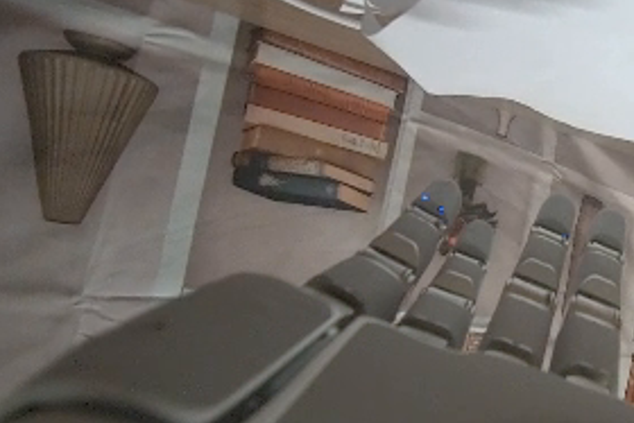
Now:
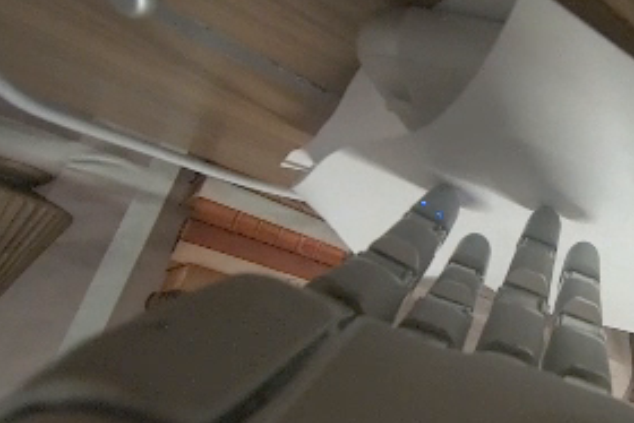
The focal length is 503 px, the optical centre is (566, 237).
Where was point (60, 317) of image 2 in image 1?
[167, 175]
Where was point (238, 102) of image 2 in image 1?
out of view
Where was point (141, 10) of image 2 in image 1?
out of view
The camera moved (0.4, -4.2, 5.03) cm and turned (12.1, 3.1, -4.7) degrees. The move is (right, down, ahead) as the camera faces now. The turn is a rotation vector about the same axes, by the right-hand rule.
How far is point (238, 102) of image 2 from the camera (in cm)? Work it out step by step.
Match in image 1: out of view, so can't triangulate
Depth by eye ≈ 24.7 cm
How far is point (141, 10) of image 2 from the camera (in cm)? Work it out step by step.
Match in image 1: out of view, so can't triangulate
Depth by eye ≈ 14.6 cm
